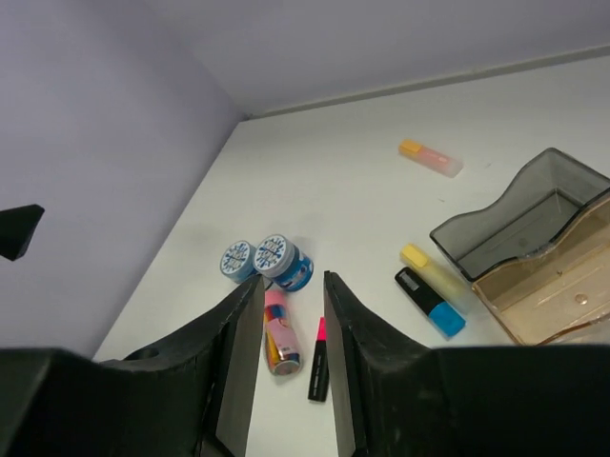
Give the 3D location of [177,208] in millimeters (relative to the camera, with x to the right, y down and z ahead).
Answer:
(-324, -59, 946)

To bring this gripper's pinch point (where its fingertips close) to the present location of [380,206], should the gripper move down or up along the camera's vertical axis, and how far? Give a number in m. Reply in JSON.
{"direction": "up", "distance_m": 0.057}

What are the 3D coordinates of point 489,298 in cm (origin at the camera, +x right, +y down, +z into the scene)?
(18.0, 6.6, 37.0)

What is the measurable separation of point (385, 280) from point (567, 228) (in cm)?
21.2

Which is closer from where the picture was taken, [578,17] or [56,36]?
[578,17]

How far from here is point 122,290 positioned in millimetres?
867

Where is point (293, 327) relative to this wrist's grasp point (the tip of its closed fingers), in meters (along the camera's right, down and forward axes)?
(-0.014, 0.117, 0.381)

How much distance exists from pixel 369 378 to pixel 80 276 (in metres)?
0.904

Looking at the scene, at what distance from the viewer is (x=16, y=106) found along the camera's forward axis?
0.687m

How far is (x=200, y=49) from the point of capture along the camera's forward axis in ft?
2.972

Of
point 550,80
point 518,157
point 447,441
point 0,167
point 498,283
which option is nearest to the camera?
point 447,441

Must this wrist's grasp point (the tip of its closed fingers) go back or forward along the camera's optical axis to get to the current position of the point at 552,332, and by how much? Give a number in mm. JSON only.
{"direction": "forward", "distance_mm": 203}

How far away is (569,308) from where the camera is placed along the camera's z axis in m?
0.349

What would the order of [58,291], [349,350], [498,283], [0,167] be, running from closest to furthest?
[349,350] < [498,283] < [0,167] < [58,291]

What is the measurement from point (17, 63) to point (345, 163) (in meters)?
0.625

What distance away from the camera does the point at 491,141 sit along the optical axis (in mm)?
516

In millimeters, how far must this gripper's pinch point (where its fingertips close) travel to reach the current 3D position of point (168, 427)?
95

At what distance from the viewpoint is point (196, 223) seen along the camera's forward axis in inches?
33.08

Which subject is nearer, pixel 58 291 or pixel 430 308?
pixel 430 308

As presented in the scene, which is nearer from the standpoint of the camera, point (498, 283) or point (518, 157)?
point (498, 283)

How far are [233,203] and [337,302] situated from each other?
0.713 metres

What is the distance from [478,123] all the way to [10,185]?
0.821 metres

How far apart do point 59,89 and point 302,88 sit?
502 mm

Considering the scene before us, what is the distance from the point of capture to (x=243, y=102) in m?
1.026

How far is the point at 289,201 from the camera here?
2.275 feet

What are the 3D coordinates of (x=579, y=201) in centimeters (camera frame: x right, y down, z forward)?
(26.1, -2.9, 35.6)

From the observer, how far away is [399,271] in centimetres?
47.4
